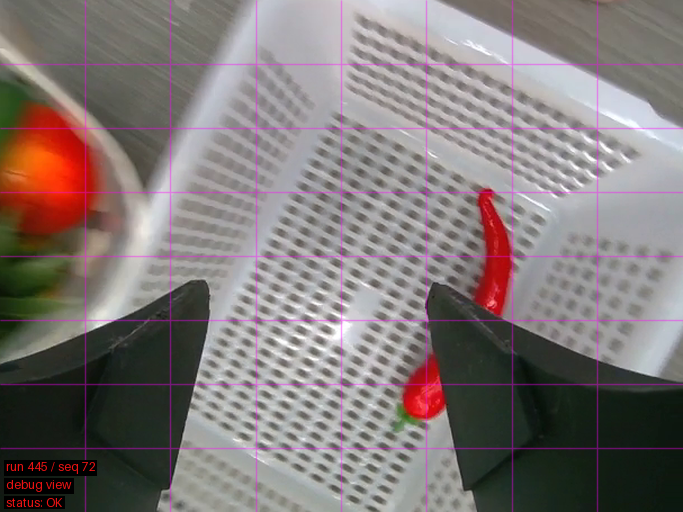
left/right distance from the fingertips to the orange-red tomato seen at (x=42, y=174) Left 6.0 inches.
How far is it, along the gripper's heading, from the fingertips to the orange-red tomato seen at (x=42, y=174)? 3.9 inches.
